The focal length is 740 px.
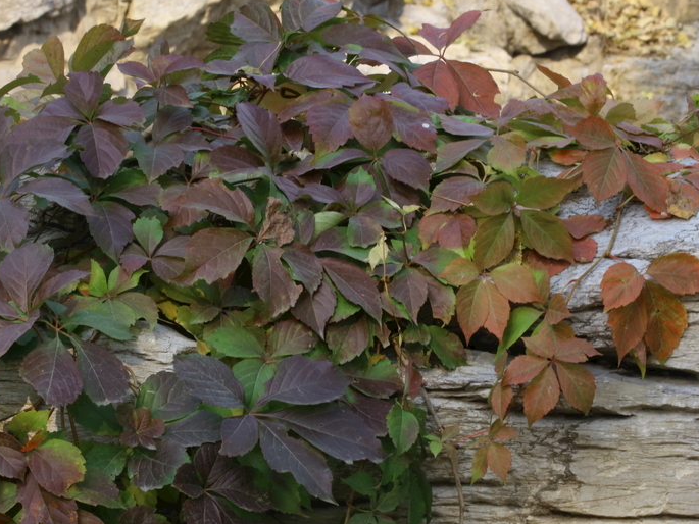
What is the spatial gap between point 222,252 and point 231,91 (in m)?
0.59

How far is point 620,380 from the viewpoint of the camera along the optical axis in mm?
1548

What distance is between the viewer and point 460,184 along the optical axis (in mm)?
1590

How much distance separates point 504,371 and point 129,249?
2.60 ft

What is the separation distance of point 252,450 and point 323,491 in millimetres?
175

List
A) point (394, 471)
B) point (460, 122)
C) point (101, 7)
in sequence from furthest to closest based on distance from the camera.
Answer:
point (101, 7), point (460, 122), point (394, 471)

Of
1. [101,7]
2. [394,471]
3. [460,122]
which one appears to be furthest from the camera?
[101,7]

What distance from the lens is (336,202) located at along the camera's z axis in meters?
1.52

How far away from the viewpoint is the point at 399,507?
1531 mm

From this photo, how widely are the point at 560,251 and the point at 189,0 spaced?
172 inches

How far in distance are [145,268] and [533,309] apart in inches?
31.3

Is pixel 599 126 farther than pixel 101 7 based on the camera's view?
No

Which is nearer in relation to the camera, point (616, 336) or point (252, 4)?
point (616, 336)

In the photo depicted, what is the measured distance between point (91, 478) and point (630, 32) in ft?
20.5

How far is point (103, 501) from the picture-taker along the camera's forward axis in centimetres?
124

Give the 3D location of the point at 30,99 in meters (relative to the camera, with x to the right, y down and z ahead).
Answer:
(-0.85, -0.43, 2.04)

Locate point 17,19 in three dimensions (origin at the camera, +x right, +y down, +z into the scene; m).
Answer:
(-2.16, -1.58, 5.04)

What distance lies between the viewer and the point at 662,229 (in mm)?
1583

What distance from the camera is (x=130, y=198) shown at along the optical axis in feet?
5.05

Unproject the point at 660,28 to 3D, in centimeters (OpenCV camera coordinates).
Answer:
(267, -200, 636)

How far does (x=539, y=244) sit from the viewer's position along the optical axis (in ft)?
4.99

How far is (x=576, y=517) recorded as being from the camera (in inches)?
61.7
